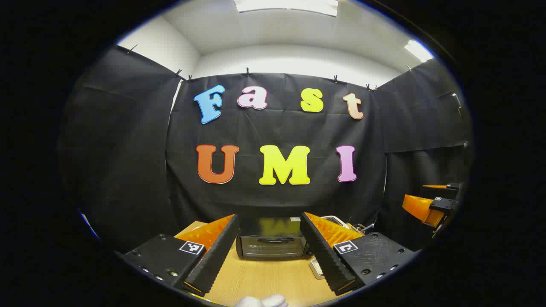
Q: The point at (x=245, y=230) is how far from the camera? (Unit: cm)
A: 45.8 centimetres
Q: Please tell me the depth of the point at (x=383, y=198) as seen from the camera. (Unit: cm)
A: 71.2 centimetres
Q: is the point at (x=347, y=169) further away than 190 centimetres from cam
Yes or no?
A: no
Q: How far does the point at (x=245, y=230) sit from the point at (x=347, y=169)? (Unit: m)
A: 0.791 metres
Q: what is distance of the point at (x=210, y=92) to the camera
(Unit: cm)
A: 87.8 centimetres
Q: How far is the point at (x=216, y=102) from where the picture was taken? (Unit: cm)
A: 88.0 centimetres
